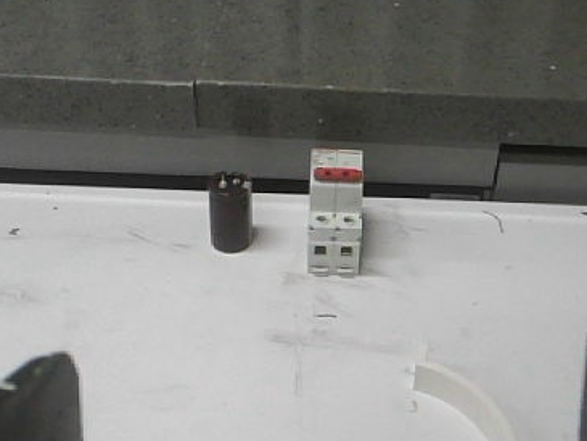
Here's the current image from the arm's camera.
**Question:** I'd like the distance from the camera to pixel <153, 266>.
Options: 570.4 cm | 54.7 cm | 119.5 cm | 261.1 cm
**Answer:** 54.7 cm

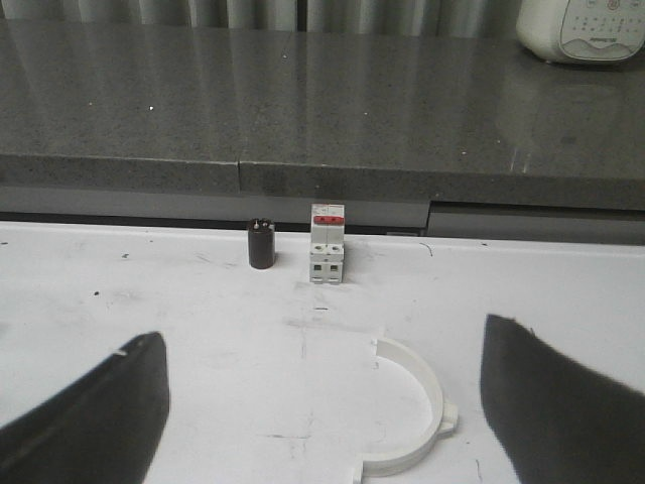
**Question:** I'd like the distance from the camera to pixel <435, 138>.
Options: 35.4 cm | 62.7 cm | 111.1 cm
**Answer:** 62.7 cm

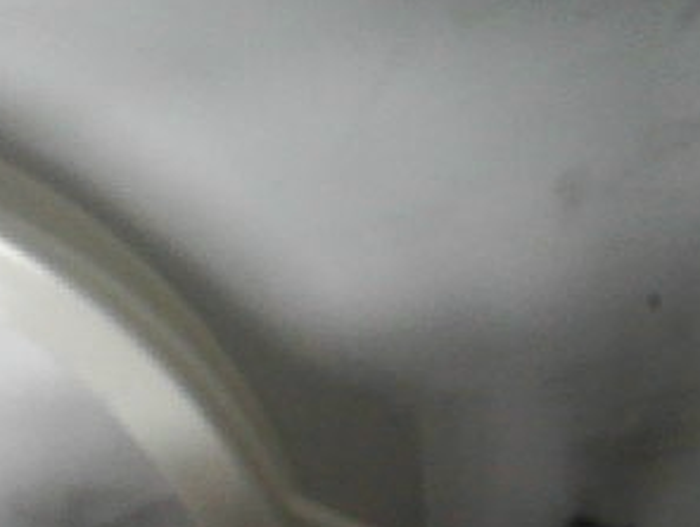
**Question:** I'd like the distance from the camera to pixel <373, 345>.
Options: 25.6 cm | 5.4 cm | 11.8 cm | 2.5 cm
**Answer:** 11.8 cm

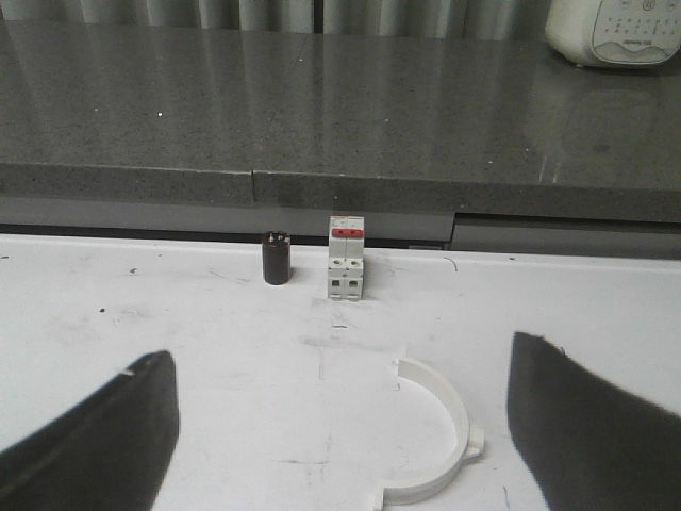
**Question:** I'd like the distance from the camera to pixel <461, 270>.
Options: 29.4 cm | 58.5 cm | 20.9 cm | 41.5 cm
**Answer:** 58.5 cm

